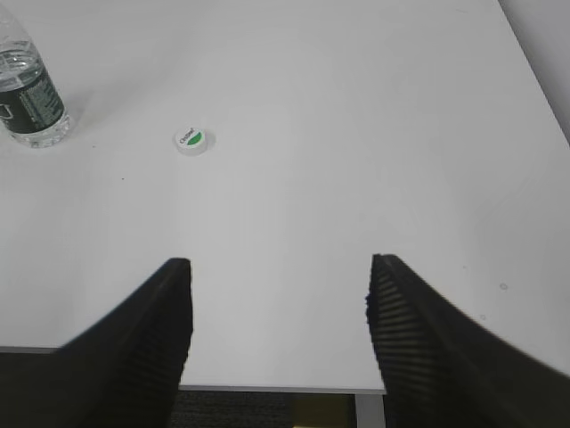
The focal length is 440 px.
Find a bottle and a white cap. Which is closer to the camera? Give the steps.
Bottle: pixel (34, 116), depth: about 40.3 cm
White cap: pixel (191, 142), depth: about 44.7 cm
Compare the depths: 40.3 < 44.7
Answer: bottle
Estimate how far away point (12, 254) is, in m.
0.376
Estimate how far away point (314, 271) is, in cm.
38.1
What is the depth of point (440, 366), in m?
0.074
